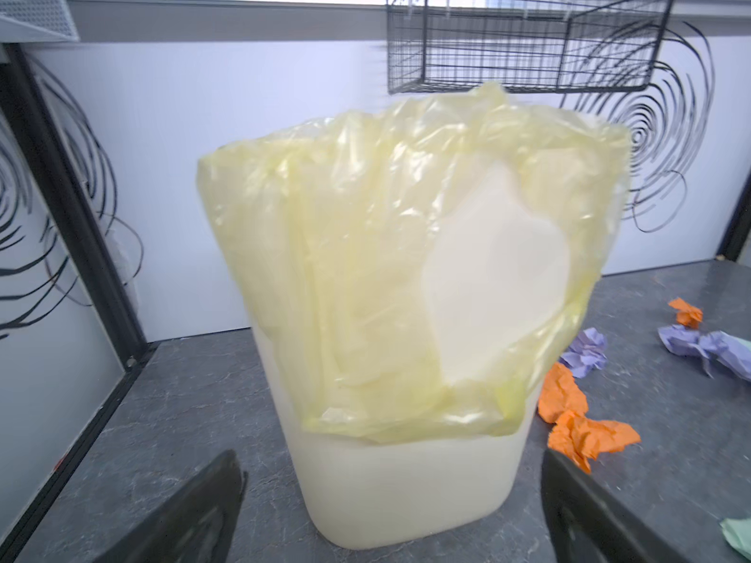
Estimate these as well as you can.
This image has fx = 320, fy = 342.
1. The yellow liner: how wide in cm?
17.5 cm
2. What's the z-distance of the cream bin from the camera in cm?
20.7 cm
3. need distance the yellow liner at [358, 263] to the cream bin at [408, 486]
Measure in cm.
15.4 cm
